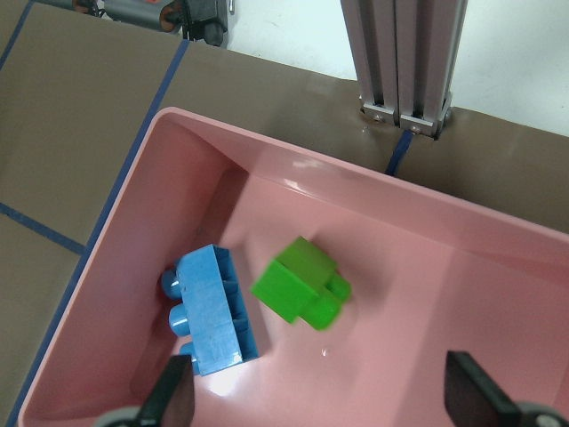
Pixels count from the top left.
Need to know if the spot at pixel <332, 74> is further from the camera than the spot at pixel <485, 140>.
A) No
B) Yes
-> B
Need to know if the spot at pixel <292, 366> is further from the camera than the spot at pixel <82, 249>.
A) Yes
B) No
-> B
Need to know if the spot at pixel <321, 20> is further from the camera than the spot at pixel <420, 229>.
A) Yes
B) No
-> A
